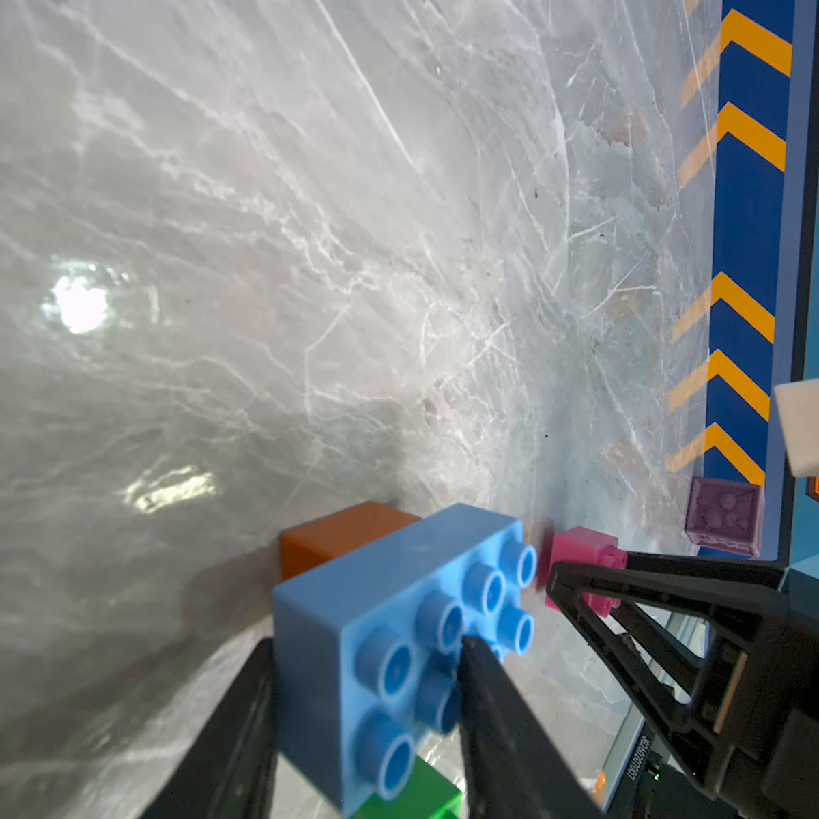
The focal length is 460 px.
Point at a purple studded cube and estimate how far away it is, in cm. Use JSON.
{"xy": [725, 514], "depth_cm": 45.4}
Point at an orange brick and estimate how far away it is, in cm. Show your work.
Position in the image: (335, 532)
Opposite edges: (279, 559), (393, 507)
Size in pixels = sqrt((393 - 279)**2 + (559 - 507)**2) = 125 px
Real size ~ 3.2 cm
Distance = focal length * real size / size in pixels = 460 * 3.2 / 125 = 11.8 cm
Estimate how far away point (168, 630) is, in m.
0.093
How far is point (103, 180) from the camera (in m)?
0.079
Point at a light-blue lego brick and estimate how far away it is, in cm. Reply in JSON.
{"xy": [371, 611], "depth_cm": 7.8}
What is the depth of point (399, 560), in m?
0.094
